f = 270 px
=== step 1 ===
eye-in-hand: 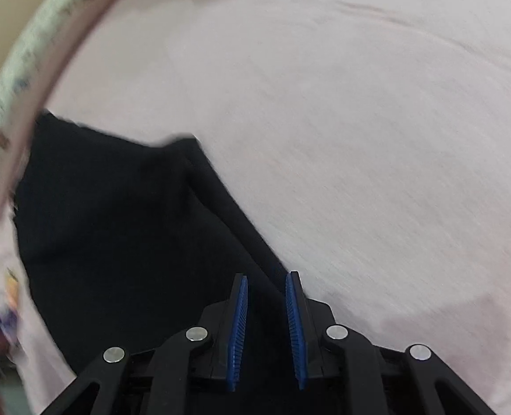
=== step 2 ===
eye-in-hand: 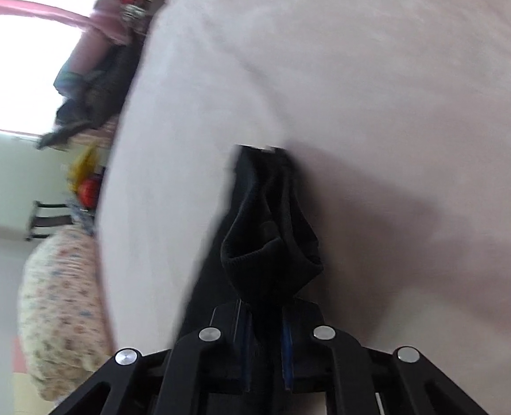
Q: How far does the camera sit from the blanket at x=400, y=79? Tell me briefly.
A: Depth: 15.3 cm.
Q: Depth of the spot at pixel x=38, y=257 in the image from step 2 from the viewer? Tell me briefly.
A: It's about 87.2 cm away.
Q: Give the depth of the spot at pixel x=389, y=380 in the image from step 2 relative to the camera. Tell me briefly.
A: 5.8 cm or so.
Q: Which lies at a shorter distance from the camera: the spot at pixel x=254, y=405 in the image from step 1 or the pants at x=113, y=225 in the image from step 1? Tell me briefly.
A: The spot at pixel x=254, y=405 in the image from step 1 is in front.
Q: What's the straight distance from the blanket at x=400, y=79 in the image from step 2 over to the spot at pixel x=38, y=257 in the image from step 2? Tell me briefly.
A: They're about 127.9 cm apart.
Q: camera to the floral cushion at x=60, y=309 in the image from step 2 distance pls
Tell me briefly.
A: I'd say 67.4 cm.
